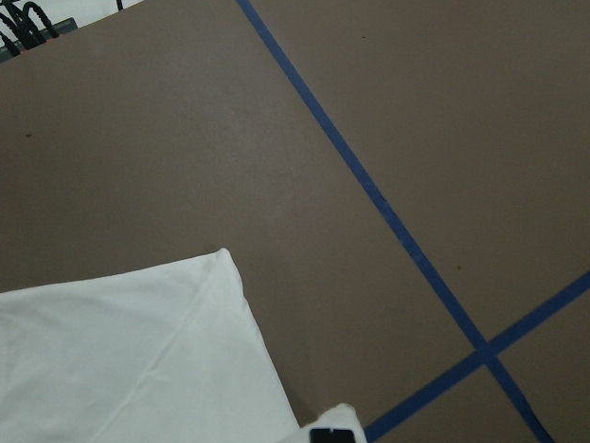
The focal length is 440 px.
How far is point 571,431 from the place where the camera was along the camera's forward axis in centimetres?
29.0

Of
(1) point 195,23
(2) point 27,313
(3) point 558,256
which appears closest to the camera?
(2) point 27,313

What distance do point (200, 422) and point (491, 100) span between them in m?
0.34

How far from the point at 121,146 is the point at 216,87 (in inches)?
3.63

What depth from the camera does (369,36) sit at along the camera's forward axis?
0.39 meters

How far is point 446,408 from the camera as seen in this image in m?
0.29

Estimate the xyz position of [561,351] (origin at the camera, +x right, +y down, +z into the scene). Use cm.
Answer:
(18.6, 9.1, 30.6)

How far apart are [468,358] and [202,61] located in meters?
0.32

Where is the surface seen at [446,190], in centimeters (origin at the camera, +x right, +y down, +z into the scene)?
(11.9, -2.5, 34.4)

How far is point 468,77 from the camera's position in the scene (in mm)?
378

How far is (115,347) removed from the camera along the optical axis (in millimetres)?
299

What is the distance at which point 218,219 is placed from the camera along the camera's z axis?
1.092 feet

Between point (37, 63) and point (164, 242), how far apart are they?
20.3cm

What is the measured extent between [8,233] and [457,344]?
1.106ft

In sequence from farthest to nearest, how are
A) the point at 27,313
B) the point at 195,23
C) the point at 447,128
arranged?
the point at 195,23
the point at 447,128
the point at 27,313

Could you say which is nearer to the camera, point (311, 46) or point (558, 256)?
point (558, 256)

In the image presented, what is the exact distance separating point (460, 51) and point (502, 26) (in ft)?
0.17

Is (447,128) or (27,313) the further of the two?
(447,128)

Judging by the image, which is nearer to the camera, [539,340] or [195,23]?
[539,340]

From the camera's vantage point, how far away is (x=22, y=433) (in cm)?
28.1

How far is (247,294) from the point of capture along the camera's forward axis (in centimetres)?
31.5

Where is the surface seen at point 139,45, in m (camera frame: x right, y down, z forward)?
(-0.137, -0.155, 0.384)

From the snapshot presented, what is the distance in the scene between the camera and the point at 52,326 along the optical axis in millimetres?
303
